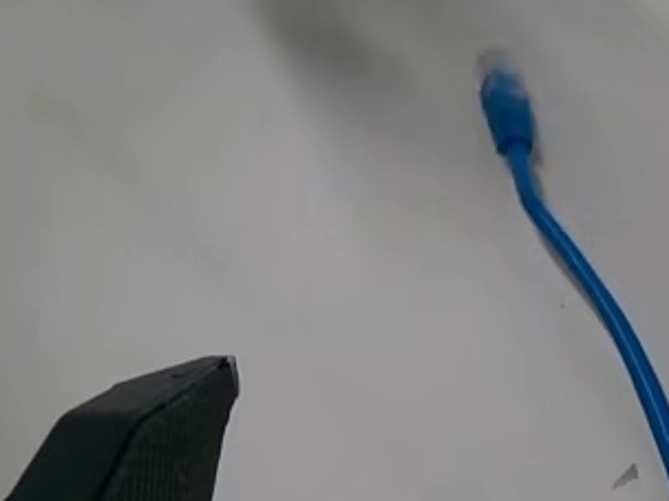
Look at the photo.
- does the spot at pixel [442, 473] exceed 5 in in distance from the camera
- Yes.
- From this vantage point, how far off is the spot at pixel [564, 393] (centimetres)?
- About 19.0 cm.
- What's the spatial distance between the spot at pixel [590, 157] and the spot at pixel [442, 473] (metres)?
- Straight line: 0.097 m.
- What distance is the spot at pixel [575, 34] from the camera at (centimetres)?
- About 26.3 cm from the camera.
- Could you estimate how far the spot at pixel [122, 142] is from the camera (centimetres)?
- Depth: 28.6 cm.
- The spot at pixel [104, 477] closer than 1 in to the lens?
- No.
